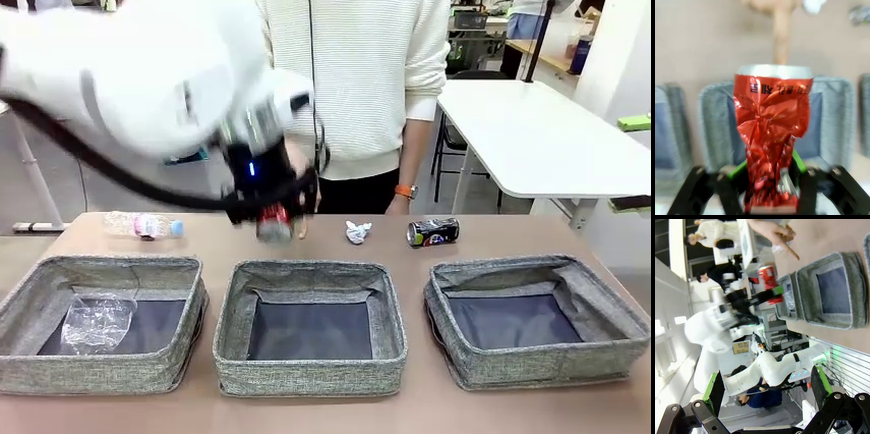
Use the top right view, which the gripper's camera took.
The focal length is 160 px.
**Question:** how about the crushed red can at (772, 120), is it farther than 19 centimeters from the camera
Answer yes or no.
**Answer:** No.

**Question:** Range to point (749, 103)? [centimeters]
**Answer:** I'd estimate 9.6 centimeters.

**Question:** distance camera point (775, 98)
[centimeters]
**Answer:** Estimated at 9.1 centimeters.

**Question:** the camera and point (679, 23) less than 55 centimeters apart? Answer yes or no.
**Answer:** Yes.

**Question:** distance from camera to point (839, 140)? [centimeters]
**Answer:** About 33.2 centimeters from the camera.

